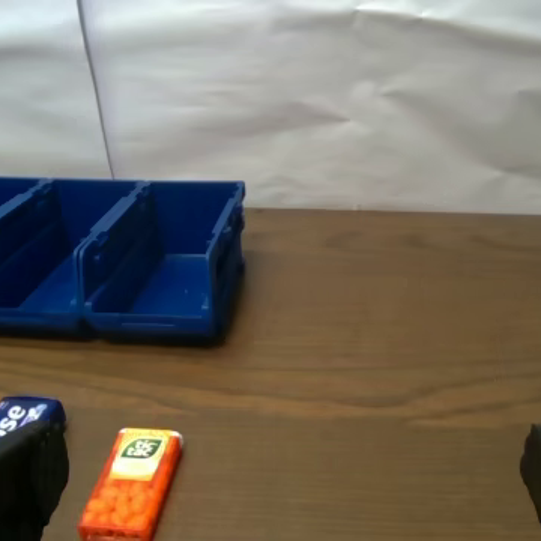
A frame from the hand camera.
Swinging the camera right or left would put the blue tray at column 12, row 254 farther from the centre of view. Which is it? right
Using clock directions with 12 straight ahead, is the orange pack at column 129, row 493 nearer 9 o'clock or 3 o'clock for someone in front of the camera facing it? 3 o'clock
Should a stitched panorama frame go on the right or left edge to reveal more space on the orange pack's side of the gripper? left
